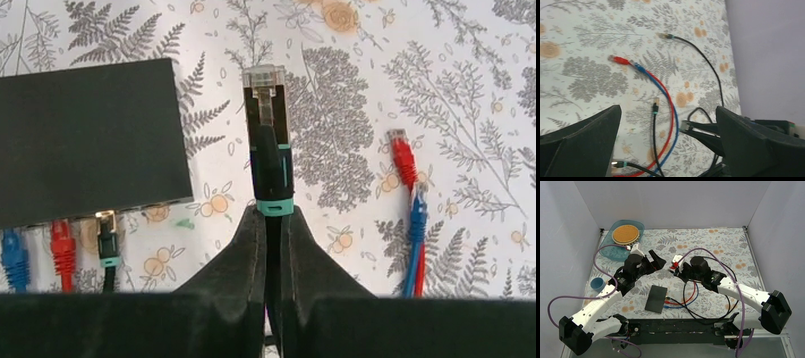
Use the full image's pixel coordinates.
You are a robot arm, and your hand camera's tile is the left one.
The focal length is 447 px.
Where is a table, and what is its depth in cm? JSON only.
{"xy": [461, 17], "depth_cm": 38.8}
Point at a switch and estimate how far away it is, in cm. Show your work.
Position in the image: (53, 145)
Edges: (42, 73), (59, 219)
Apparent span = √((59 - 42)² + (219 - 73)²) = 147 px
Physical span ≈ 9.7 cm
Distance = focal length × physical span / apparent span = 447 × 9.7 / 147 = 29.5 cm
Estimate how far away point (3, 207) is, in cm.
27.0
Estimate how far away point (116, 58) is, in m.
0.330
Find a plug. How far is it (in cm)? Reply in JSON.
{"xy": [264, 91], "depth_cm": 12.3}
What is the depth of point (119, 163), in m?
0.288
